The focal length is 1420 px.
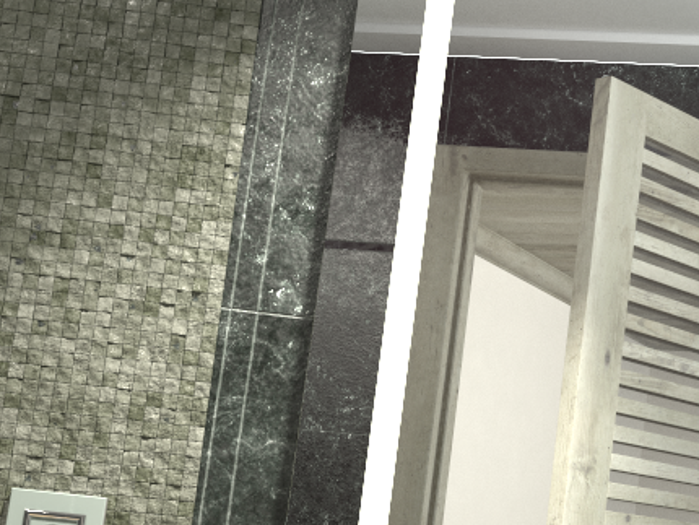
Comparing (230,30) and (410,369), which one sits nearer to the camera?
(410,369)

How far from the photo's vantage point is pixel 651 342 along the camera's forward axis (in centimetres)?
193

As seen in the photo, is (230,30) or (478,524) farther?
(230,30)

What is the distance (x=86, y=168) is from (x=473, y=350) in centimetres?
59

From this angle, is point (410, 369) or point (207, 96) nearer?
point (410, 369)

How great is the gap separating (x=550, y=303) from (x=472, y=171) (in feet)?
0.70

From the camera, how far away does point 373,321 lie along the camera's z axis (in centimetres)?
197

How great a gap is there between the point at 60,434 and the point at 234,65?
56 cm

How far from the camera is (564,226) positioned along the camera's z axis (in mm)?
1974

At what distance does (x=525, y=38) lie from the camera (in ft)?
6.66

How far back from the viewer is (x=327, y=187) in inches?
80.9

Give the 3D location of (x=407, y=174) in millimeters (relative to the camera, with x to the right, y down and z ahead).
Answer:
(82, -122, 2003)

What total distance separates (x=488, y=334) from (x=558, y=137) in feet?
0.98

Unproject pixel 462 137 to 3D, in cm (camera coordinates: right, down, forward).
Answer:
(16, -18, 201)

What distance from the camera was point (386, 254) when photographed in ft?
6.51

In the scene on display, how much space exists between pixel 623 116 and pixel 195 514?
31.8 inches

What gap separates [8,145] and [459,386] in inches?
27.7

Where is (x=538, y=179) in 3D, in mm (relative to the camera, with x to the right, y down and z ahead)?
(264, -117, 1989)

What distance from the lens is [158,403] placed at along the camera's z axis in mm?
2010

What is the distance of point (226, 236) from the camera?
205cm

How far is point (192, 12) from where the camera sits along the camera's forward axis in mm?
2112
